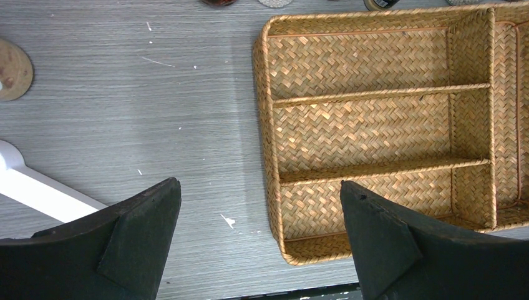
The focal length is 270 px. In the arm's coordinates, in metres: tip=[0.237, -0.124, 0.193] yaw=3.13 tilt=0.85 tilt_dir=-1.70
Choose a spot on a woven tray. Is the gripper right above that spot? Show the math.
Woven tray: at (443, 68)
Spot straight below the gripper: (242, 161)
Error right in the image: about 0.260 m
Error up in the image: about 0.119 m
Image right, in the arm's axes = (cos(yaw), sin(yaw)) = (cos(3.13), sin(3.13)) = (-1.000, 0.012)
Image up, in the arm's axes = (-sin(yaw), cos(yaw)) = (-0.012, -1.000)
Move = error right * image right + error up * image up = 0.260 * (-1.000, 0.012) + 0.119 * (-0.012, -1.000) = (-0.261, -0.116) m
Target = tip + move = (0.237, -0.124) + (-0.261, -0.116) = (-0.024, -0.240) m
Distance to move = sqrt((-0.261)^2 + (-0.116)^2) = 0.286 m
Lined up (within 0.02 m)? 0.286 >= 0.02, so no
